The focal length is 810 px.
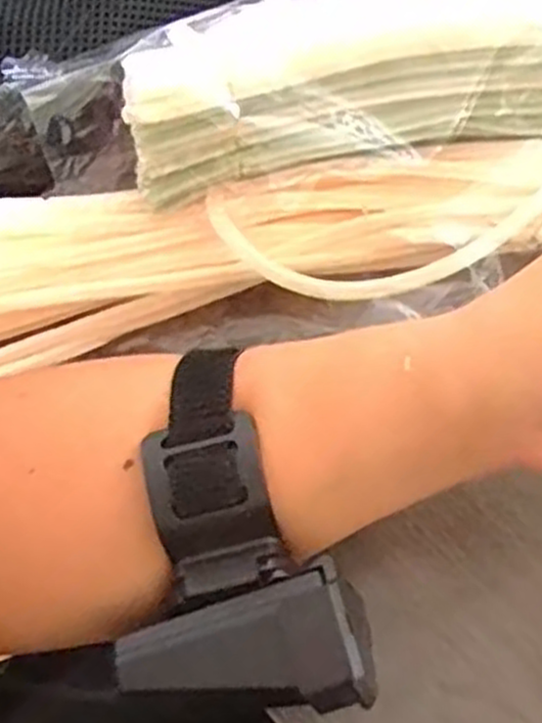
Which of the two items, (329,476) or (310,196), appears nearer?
(329,476)

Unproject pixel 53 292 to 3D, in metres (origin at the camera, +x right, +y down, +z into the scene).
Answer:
(-0.089, -0.028, 0.334)

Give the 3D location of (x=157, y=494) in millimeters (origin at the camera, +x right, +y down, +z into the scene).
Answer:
(-34, 40, 250)

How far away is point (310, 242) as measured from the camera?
34.6cm

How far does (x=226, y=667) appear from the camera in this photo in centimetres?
24.2

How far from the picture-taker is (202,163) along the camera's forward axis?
1.030ft

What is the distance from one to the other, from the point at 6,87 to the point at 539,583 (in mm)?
292

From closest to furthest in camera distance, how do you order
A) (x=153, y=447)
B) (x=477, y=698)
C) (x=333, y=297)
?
(x=153, y=447) < (x=477, y=698) < (x=333, y=297)

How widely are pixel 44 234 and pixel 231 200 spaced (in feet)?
0.252

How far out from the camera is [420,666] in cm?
30.1

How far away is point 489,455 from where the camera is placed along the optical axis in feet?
0.830

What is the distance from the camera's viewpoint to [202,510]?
247 millimetres

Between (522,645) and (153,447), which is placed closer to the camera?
(153,447)

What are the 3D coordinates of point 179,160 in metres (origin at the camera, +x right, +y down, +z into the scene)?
(-0.035, -0.078, 0.308)

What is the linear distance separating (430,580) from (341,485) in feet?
0.274

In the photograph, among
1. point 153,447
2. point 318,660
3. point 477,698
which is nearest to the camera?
point 318,660

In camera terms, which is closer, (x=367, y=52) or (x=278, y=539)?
(x=278, y=539)

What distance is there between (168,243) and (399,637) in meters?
0.178

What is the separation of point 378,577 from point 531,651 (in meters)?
0.060

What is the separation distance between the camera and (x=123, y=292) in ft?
1.122

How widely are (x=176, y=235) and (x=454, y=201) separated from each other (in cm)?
12.0

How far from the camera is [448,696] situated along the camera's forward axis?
297 millimetres

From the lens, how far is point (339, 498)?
0.258 metres
